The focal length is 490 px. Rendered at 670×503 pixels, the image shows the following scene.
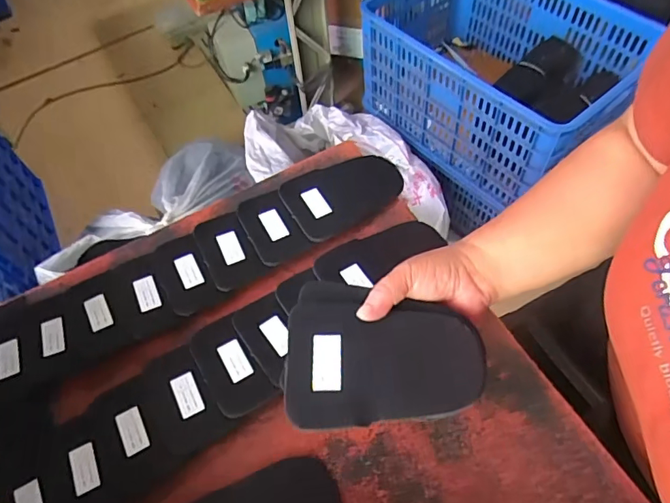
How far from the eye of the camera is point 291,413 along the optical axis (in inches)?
13.65

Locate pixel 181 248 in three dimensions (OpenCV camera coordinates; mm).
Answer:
(-170, -3, 543)

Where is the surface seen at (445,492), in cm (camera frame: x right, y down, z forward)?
(9.4, 20.5, 41.8)

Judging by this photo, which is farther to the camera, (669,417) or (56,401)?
(56,401)

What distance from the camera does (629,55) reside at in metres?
1.082

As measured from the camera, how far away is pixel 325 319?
0.383 meters

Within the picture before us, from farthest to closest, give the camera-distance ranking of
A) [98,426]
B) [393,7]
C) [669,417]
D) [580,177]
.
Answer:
[393,7], [98,426], [580,177], [669,417]

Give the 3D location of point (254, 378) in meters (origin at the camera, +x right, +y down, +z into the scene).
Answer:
(-0.076, 0.120, 0.466)

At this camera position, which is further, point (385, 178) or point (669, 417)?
point (385, 178)

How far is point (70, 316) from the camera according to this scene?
20.29 inches

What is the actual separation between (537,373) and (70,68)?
6.829 feet

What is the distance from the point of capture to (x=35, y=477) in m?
0.441

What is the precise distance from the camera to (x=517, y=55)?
1.339 meters

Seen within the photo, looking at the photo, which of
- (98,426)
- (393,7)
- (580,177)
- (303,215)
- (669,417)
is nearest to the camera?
(669,417)

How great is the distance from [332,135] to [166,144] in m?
0.877

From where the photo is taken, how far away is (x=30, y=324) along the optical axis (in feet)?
1.690

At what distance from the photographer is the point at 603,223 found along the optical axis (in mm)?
392

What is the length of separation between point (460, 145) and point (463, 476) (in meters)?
0.887

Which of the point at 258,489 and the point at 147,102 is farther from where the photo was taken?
the point at 147,102

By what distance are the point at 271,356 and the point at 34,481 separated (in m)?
0.233

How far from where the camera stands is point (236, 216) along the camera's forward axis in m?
0.556

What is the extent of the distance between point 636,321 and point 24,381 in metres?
0.535

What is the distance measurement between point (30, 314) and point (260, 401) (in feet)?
0.891
